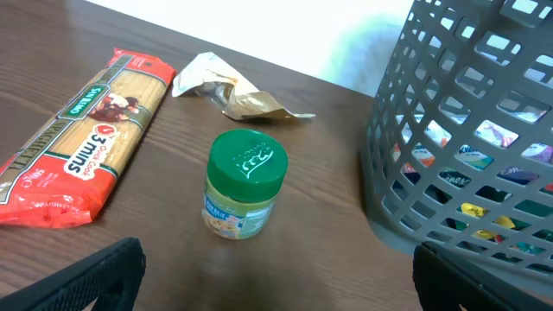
Question: Pick the one farther from the gripper's fingertips: the green-lidded jar or the long red pasta packet? Format: JSON
Answer: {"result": "long red pasta packet"}

Question: in the photo, which way should the gripper shift sideways to get out of the way of the beige wrapper? Format: JSON
Answer: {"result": "right"}

Question: To put the long red pasta packet at the beige wrapper, which way in the frame must it move? Answer with up or down. Format: JSON
Answer: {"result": "up"}

Question: When the beige wrapper is moved over to the long red pasta packet, does it end up farther from the camera or closer to it? Format: JSON
Answer: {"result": "closer"}

